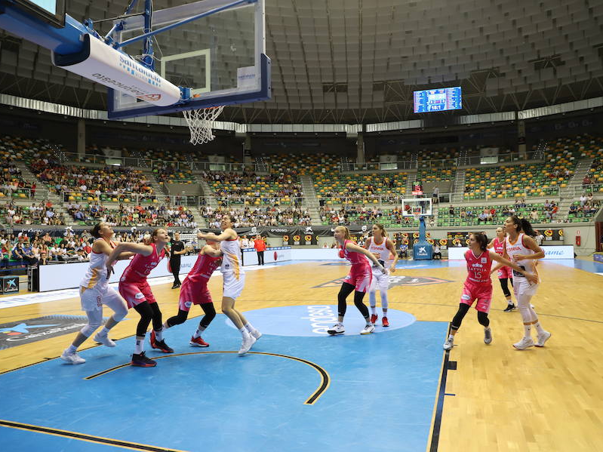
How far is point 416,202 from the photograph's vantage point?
27892mm

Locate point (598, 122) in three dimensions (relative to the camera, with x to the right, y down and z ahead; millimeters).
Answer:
(26839, -9359, 38524)

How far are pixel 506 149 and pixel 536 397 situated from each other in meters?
41.4

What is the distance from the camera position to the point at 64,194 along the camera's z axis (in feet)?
93.4

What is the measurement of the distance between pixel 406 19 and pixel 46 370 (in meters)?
31.1

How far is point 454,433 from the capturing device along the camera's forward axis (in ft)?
12.3

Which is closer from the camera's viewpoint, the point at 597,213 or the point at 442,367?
the point at 442,367

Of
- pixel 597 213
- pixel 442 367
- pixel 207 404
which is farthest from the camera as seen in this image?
pixel 597 213

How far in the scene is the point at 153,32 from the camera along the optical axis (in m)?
7.72

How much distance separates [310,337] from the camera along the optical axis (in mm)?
7437

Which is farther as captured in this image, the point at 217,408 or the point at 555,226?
the point at 555,226

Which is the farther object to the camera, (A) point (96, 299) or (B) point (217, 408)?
(A) point (96, 299)

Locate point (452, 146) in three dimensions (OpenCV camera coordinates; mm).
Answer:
(15323, -8048, 43313)

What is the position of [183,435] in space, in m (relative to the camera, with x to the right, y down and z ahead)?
(-1.05, 1.86, 3.79)

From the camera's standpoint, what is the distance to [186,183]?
123ft

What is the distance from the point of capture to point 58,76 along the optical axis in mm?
29932

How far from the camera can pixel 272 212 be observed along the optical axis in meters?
34.6

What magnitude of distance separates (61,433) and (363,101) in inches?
1481

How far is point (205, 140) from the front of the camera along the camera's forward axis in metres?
13.8

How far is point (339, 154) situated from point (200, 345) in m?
40.1

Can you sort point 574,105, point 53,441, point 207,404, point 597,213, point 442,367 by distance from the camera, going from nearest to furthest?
point 53,441 → point 207,404 → point 442,367 → point 597,213 → point 574,105

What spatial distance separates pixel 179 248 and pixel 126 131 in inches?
1147

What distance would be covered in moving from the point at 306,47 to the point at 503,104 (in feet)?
63.4
